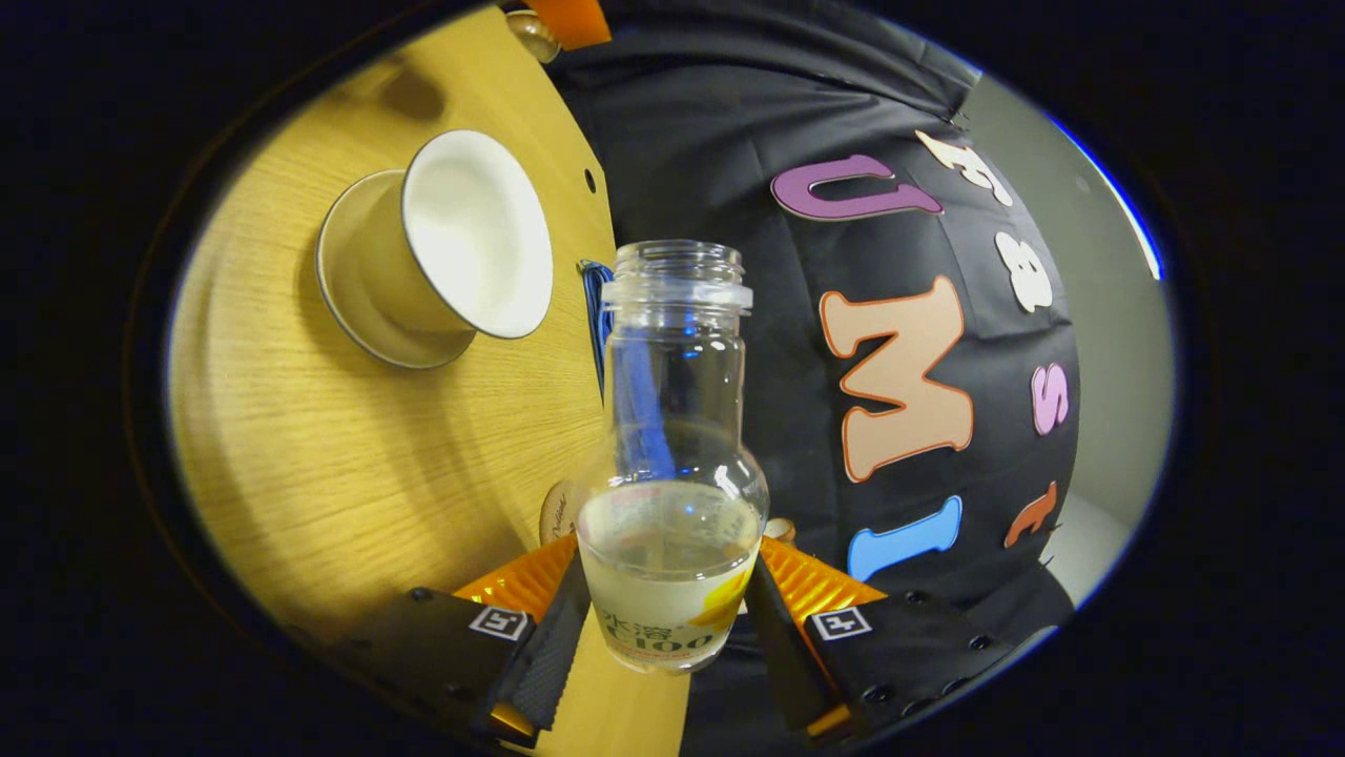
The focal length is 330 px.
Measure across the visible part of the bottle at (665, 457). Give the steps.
Physical size: about 4.7 cm
Edges: (585, 464), (747, 451)
Size in the image = sqrt((747 - 585)^2 + (464 - 451)^2) = 163 px
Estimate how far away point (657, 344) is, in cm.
8.0
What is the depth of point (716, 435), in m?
0.086
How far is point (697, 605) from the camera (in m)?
0.076
